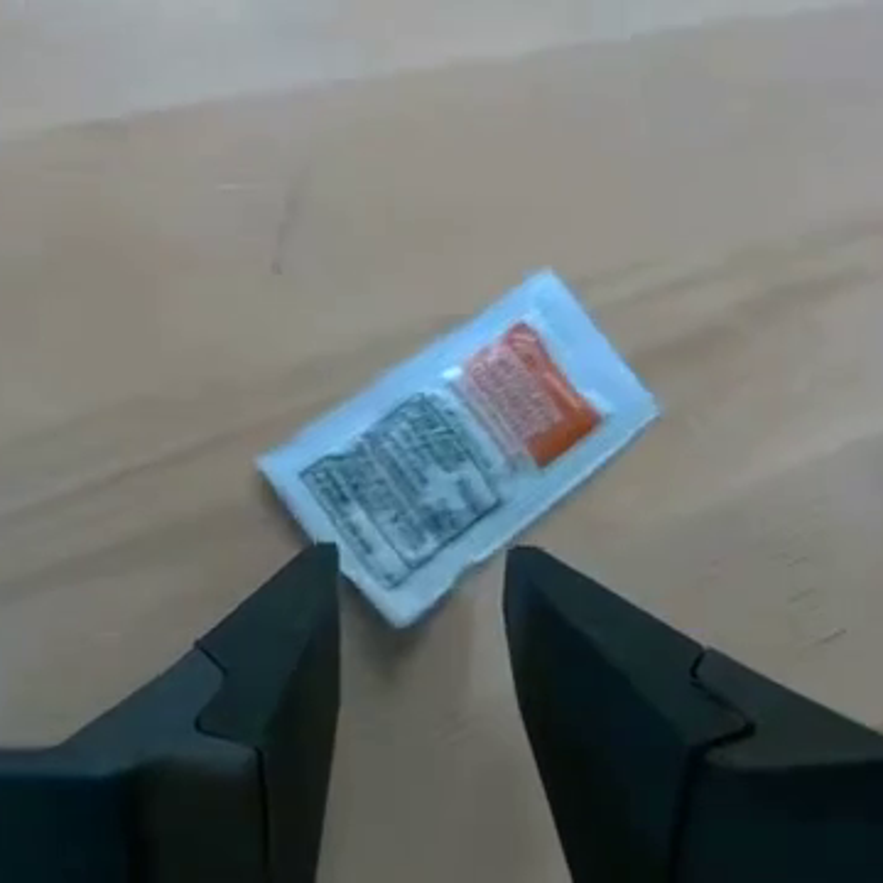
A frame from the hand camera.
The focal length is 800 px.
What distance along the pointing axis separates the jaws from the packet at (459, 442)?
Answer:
20mm
